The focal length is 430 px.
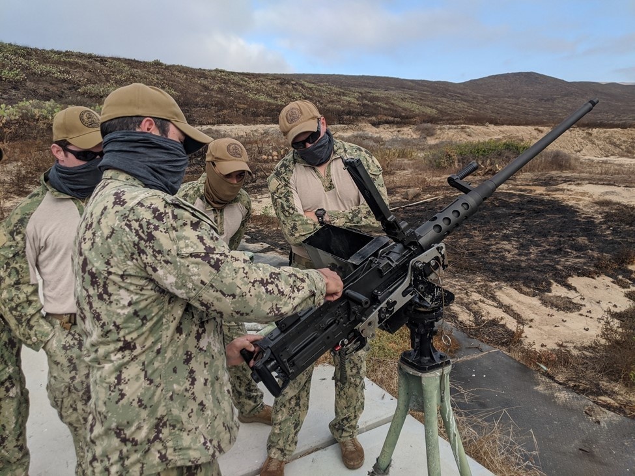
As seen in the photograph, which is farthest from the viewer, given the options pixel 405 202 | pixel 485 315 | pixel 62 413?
pixel 405 202

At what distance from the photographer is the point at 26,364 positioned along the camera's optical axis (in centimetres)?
387

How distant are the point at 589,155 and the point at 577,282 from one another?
67.8ft

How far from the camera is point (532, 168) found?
15023 mm

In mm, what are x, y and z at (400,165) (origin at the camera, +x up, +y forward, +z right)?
(2722, 16156, 3114)

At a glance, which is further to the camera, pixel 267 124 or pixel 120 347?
pixel 267 124

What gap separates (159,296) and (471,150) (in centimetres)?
1652

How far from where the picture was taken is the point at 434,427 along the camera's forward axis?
205 centimetres

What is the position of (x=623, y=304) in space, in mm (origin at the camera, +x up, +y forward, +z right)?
(-850, 5488, 3915)

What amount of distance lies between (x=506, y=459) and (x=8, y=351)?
10.2ft

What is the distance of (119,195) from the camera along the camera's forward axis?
4.46ft

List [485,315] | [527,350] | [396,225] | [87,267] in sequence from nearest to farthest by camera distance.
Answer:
[87,267] → [396,225] → [527,350] → [485,315]

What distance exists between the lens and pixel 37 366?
3844 millimetres

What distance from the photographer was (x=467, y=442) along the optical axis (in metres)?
3.00

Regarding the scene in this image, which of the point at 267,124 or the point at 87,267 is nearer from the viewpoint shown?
the point at 87,267

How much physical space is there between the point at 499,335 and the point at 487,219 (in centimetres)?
486

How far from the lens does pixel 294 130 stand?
2.57 m

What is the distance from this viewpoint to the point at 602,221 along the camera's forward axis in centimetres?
862

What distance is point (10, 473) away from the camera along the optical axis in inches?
90.3

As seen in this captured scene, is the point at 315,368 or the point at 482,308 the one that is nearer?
the point at 315,368

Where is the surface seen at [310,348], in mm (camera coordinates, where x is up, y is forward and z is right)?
(-447, 1741, -29)

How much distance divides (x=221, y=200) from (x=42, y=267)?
3.74 ft

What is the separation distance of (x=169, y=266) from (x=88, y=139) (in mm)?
1316
